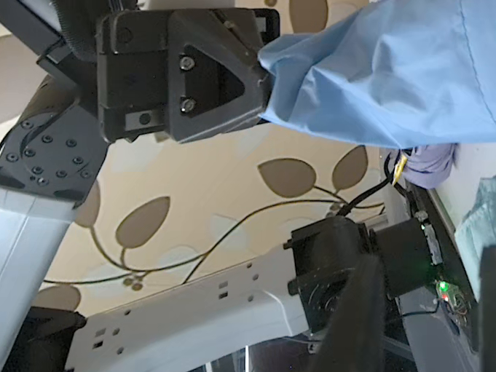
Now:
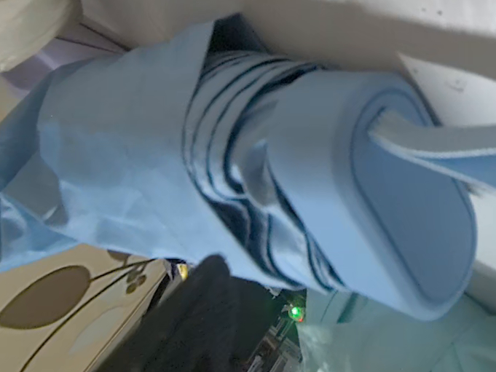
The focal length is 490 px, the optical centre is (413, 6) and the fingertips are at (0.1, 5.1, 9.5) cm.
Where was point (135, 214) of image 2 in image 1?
[442, 47]
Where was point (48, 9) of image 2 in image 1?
out of view
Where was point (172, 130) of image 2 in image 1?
out of view
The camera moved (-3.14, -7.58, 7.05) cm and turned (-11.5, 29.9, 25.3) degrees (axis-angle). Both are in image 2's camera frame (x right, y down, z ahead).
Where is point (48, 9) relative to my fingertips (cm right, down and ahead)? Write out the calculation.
In image 1: out of view, so can't triangulate
Depth ≈ 15.1 cm
Right of the camera = (x − centre x) × depth ÷ focal length = (48 − 413) × 15.1 ÷ 490 = -11.2 cm
Down from the camera = (y − centre y) × depth ÷ focal length = (9 − 6) × 15.1 ÷ 490 = 0.1 cm
From the fingertips = (right, down, depth) − fingertips = (-11.2, 0.1, 15.1) − (0.1, 5.1, 9.5) = (-11.3, -5.0, 5.6) cm
Between the fingers? no
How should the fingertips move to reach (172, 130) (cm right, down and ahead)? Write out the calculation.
In image 1: out of view, so can't triangulate
Depth ≈ 11.2 cm
Right of the camera = (x − centre x) × depth ÷ focal length = (172 − 413) × 11.2 ÷ 490 = -5.5 cm
Down from the camera = (y − centre y) × depth ÷ focal length = (130 − 6) × 11.2 ÷ 490 = 2.8 cm
From the fingertips = (right, down, depth) − fingertips = (-5.5, 2.8, 11.2) − (0.1, 5.1, 9.5) = (-5.6, -2.3, 1.7) cm
Between the fingers? no
